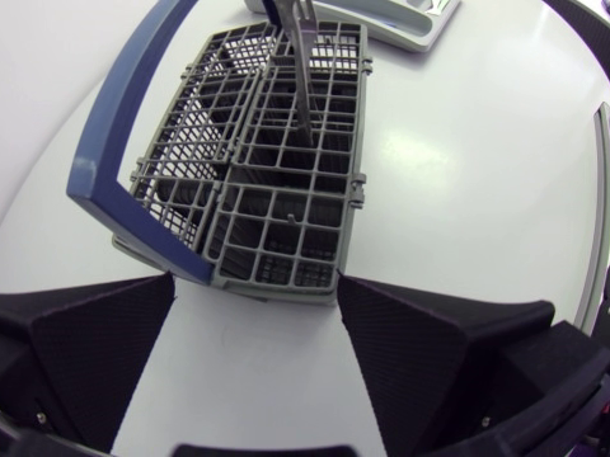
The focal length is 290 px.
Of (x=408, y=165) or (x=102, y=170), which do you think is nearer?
(x=102, y=170)

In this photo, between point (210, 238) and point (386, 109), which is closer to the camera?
point (210, 238)

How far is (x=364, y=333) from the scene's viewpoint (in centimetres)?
8.2

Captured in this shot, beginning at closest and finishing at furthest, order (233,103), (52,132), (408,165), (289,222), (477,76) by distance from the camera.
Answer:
(289,222) → (233,103) → (408,165) → (477,76) → (52,132)

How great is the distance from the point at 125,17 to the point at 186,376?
0.690 m

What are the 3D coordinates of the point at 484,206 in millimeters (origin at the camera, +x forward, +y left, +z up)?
(252, -185, 19)

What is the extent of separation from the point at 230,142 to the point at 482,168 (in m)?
0.259

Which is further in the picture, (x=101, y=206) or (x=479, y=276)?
(x=479, y=276)

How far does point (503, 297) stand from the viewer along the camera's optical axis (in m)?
0.221

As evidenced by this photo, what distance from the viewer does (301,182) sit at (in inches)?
6.59

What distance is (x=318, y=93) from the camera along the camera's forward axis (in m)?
0.182

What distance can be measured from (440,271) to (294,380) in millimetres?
161

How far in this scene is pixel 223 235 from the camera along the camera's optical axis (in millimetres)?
155

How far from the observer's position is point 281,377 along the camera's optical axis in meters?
0.231

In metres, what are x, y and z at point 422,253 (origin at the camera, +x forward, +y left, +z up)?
(0.250, -0.109, -0.024)

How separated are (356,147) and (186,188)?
0.105 m

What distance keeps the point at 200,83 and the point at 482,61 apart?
1.279 ft

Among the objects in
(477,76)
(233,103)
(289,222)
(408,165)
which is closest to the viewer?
(289,222)

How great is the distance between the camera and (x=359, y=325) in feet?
0.284

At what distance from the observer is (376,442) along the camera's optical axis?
199 mm

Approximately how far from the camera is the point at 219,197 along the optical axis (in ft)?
0.523

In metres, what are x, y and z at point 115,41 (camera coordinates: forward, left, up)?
(0.427, 0.403, 0.410)

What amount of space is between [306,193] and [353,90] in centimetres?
8.5
